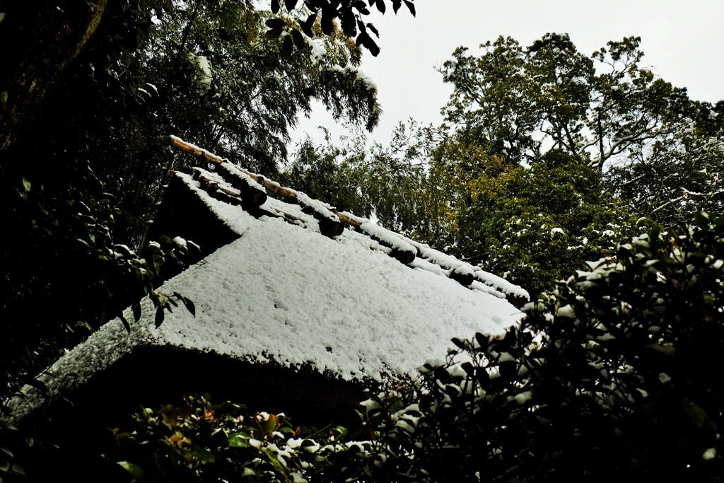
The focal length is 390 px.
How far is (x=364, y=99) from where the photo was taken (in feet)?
36.8

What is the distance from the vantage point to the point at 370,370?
94.3 inches

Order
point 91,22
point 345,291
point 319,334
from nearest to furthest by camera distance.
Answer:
1. point 91,22
2. point 319,334
3. point 345,291

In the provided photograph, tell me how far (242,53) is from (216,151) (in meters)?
2.83

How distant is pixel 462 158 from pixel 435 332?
516 inches

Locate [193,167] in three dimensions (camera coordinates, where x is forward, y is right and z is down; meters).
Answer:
(4.76, -2.04, -0.89)

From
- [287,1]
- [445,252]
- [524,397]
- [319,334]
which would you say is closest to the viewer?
[524,397]

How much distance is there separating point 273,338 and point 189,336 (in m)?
0.45

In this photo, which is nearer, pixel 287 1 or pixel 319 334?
pixel 287 1

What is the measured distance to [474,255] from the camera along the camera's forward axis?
1462 centimetres

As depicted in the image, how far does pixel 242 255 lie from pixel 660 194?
1685cm

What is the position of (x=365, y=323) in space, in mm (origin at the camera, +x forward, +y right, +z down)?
(2781, 27, 578)

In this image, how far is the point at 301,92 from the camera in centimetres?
1158

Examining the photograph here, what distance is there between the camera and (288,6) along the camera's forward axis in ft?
5.20

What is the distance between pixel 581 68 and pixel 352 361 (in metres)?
18.8

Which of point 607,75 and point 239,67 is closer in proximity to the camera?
point 239,67

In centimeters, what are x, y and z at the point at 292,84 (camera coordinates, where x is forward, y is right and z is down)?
(1150, -203, -458)

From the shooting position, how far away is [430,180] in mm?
13531

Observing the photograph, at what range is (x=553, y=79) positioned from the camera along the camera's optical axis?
55.4ft

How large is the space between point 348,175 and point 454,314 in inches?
384

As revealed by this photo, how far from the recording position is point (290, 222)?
3936 mm

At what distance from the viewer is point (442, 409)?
1.20m

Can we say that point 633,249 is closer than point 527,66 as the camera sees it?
Yes
